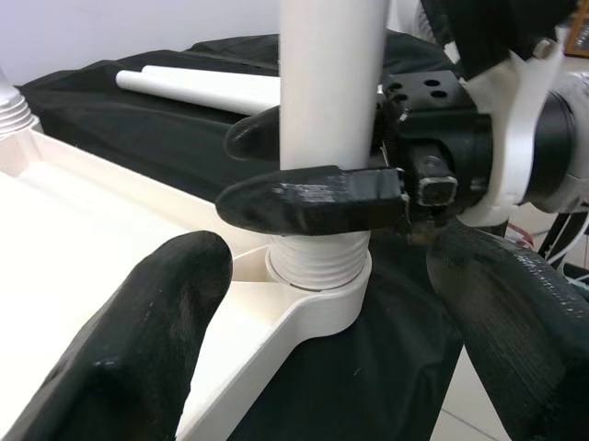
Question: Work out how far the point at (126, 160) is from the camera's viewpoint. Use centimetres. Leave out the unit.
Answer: 37.2

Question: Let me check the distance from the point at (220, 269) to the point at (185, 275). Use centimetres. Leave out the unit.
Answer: 1.8

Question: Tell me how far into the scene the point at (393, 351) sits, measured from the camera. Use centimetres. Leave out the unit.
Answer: 20.3

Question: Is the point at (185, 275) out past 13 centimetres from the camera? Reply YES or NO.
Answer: NO

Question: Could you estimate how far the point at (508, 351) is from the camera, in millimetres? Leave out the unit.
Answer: 69

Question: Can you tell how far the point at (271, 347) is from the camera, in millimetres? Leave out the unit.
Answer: 174

